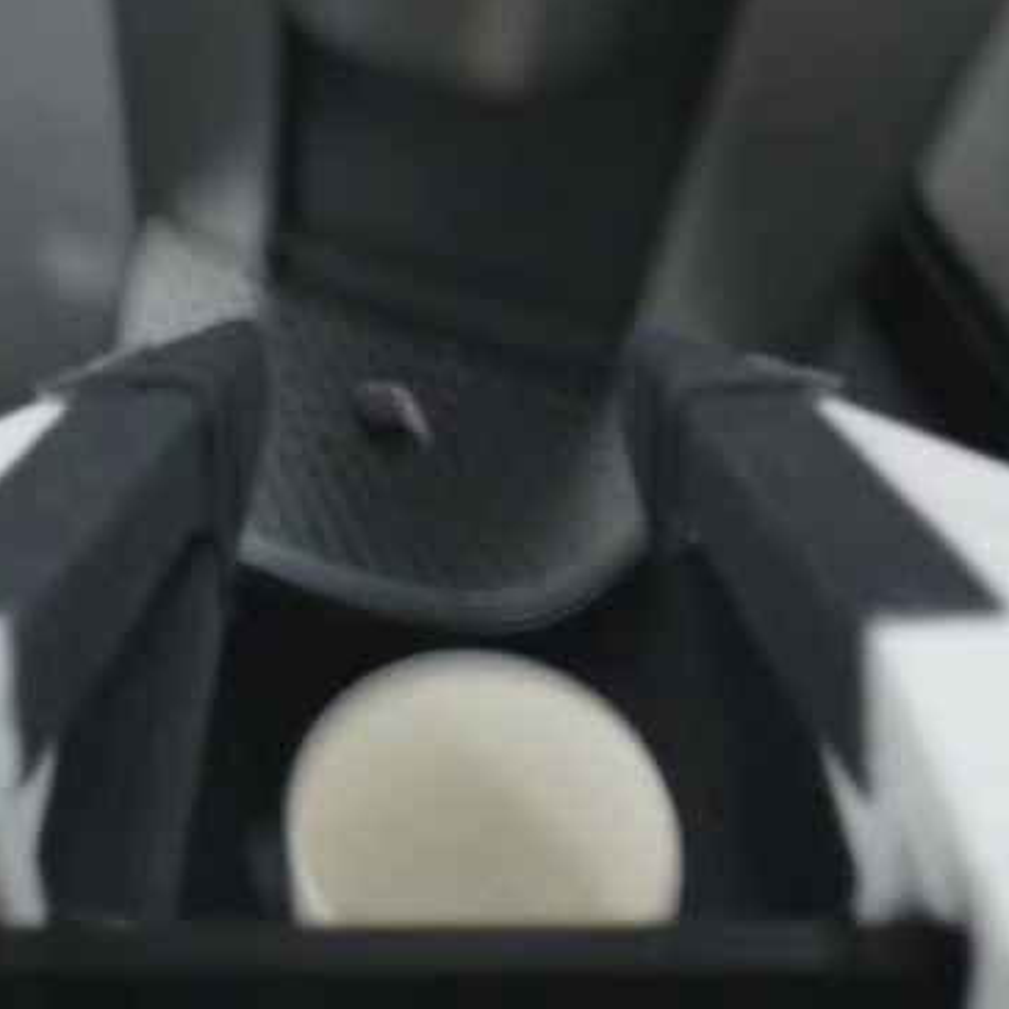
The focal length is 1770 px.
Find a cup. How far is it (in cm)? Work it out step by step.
Location: (467, 788)
Edges: (289, 788), (666, 788)
Span in pixels = 666 - 289 = 377 px
True span: about 8.0 cm
Depth = focal length * true span / span in pixels = 1770 * 8.0 / 377 = 37.6 cm
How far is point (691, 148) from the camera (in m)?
0.44
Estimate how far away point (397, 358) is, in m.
0.52
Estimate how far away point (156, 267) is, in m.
0.53
